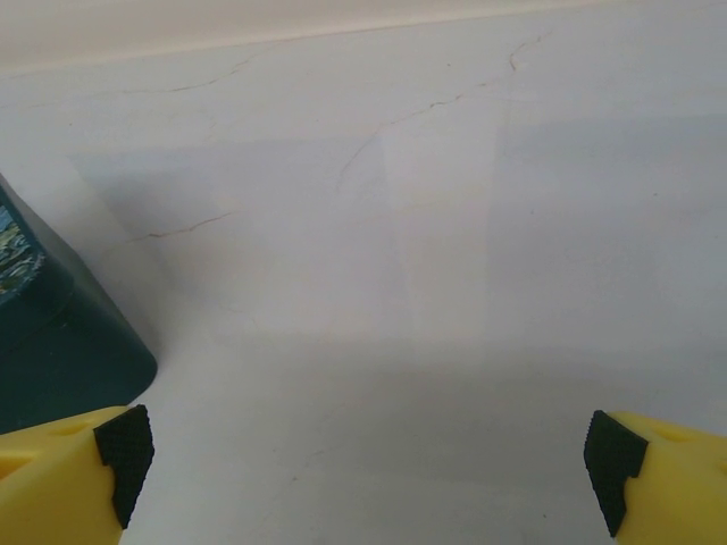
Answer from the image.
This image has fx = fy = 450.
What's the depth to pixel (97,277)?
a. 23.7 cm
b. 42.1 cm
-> a
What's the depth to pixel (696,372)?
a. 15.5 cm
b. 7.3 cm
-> a
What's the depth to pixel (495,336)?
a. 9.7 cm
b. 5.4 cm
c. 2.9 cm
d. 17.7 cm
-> d
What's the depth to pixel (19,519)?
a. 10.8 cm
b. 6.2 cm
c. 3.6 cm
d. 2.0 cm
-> b
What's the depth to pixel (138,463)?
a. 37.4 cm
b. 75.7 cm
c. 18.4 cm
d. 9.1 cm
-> d
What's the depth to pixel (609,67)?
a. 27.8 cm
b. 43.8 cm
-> a
